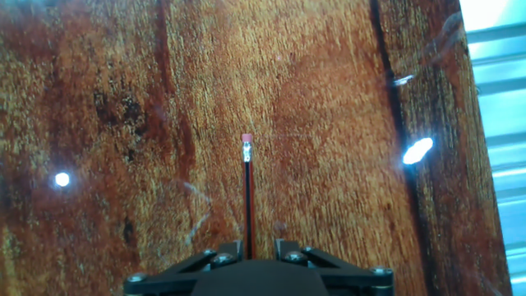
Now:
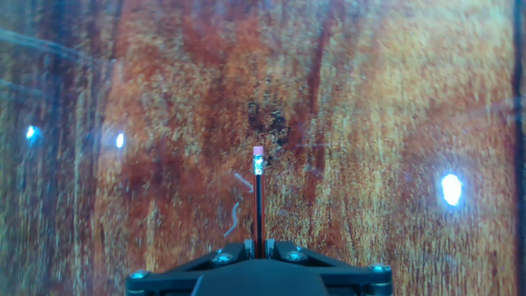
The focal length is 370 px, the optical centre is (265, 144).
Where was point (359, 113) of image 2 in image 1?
[219, 82]
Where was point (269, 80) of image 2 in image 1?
[111, 64]
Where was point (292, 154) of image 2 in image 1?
[156, 143]
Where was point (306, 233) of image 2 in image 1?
[187, 228]
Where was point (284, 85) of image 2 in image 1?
[130, 66]
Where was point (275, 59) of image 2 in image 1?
[113, 39]
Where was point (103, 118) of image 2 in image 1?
out of view
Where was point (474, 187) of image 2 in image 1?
[354, 139]
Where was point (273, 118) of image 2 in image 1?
[125, 106]
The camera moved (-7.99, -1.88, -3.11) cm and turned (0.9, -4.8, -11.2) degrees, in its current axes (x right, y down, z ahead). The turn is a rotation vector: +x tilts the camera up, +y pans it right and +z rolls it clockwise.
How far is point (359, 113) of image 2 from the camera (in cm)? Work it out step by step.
Same point in image 1: (219, 82)
Lens distortion: small
Corrected for the turn = (219, 82) rotated by (-0.9, 4.8, 11.2) degrees = (262, 84)
Shift in x = 262 - 359 = -97 px
Pixels from centre = 262 - 265 = -3 px
Depth = (focal length * move right - pixels from centre * move ahead) / shift = (370 * (-7.99) - (-3) * (-3.11)) / (-97) = (-2956.3 - 9.33) / (-97) = -2965.63 / (-97) = 30.6 cm
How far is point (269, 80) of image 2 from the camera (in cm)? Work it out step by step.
Same point in image 1: (111, 64)
Lens distortion: small
Corrected for the turn = (111, 64) rotated by (-0.9, 4.8, 11.2) degrees = (164, 48)
Shift in x = 164 - 269 = -105 px
Pixels from centre = 164 - 265 = -101 px
Depth = (focal length * move right - pixels from centre * move ahead) / shift = (370 * (-7.99) - (-101) * (-3.11)) / (-105) = (-2956.3 - 314.11) / (-105) = -3270.41 / (-105) = 31.1 cm
